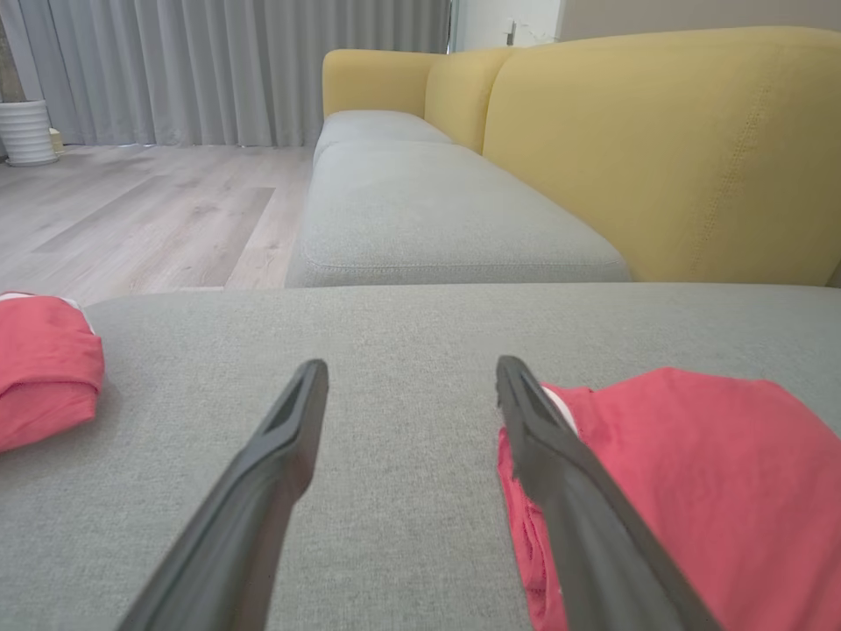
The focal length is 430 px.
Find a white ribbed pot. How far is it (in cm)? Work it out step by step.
Position in the image: (21, 121)
Endpoints: (1, 136), (49, 126)
Size in pixels = sqrt((49 - 1)^2 + (136 - 126)^2) = 49 px
Physical size ≈ 28.1 cm
Depth = focal length * physical size / size in pixels = 430 * 28.1 / 49 = 246.6 cm
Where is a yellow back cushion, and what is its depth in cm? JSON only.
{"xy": [707, 138], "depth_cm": 60.9}
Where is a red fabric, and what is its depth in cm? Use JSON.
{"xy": [800, 550], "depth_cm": 19.3}
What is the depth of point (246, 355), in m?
0.35
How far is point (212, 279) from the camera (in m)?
1.35
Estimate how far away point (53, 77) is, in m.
3.05
